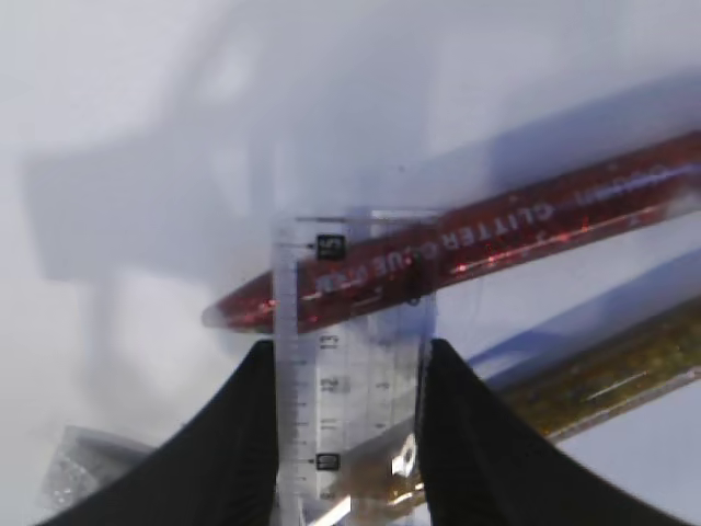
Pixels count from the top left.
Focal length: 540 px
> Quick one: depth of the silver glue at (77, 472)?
Around 125 mm.
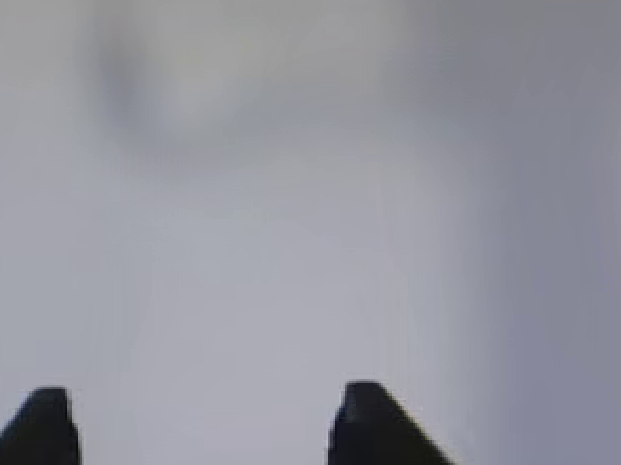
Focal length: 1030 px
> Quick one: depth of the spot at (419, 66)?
Around 306 mm.
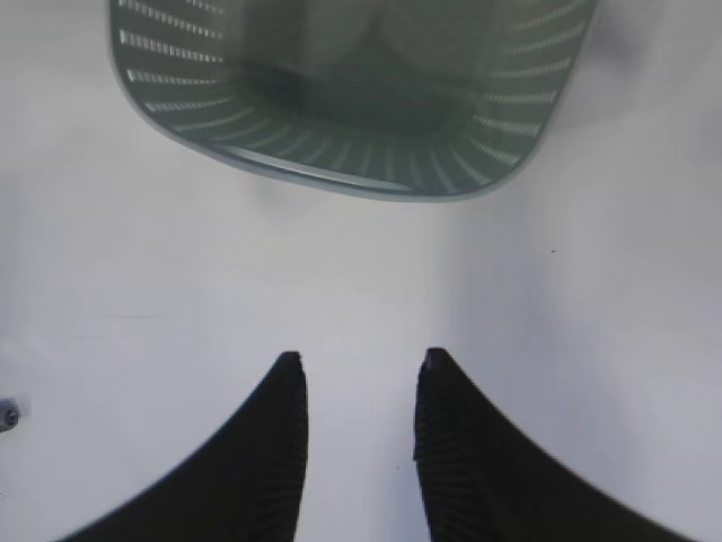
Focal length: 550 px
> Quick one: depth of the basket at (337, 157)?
Around 229 mm.
